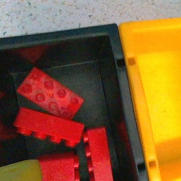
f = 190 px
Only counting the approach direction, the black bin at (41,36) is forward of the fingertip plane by 0.09 m.
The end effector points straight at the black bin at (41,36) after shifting 0.06 m to the left and 0.05 m up.
